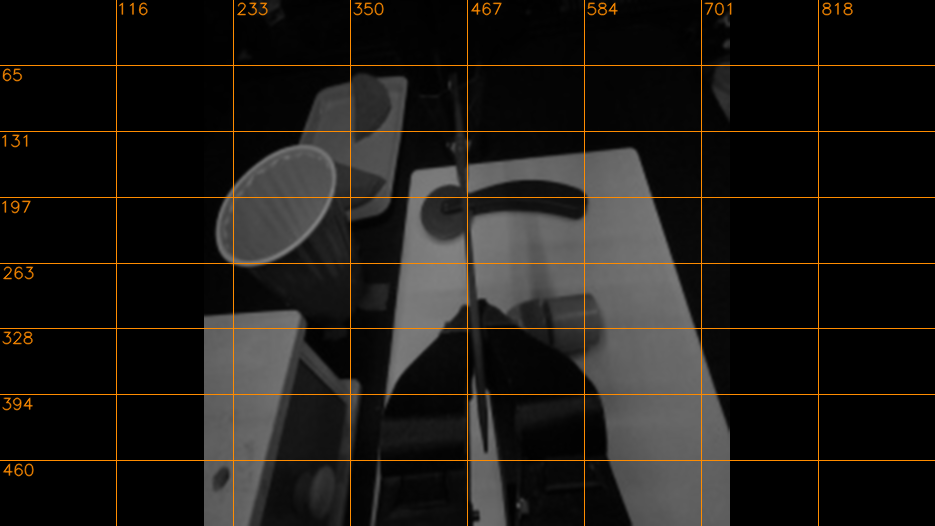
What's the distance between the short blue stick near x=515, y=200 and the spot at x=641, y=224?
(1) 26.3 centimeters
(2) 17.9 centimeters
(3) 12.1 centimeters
3
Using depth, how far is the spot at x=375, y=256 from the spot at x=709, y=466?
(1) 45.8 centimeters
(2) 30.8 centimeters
2
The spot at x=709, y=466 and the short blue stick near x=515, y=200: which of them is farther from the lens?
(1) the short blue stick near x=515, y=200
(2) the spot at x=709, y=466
1
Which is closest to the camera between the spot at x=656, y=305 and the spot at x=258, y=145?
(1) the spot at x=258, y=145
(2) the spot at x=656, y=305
2
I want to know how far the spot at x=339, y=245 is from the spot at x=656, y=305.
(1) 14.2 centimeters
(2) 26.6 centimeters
2
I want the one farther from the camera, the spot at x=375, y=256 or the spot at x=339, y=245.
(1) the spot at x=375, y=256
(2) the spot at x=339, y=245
1
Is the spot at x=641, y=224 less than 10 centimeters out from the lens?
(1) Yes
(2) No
2
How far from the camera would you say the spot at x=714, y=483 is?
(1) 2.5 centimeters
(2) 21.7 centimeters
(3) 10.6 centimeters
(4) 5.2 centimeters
2
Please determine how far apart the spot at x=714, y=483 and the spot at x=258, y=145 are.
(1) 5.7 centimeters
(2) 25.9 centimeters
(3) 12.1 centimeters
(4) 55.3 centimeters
4
